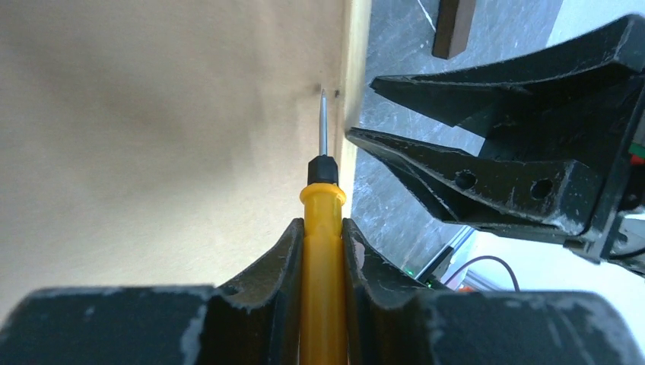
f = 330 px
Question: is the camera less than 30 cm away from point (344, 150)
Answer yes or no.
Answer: Yes

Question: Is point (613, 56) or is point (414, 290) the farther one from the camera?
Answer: Point (613, 56)

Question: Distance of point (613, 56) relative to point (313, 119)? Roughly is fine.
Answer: 13 cm

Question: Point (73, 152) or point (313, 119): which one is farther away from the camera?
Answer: Point (313, 119)

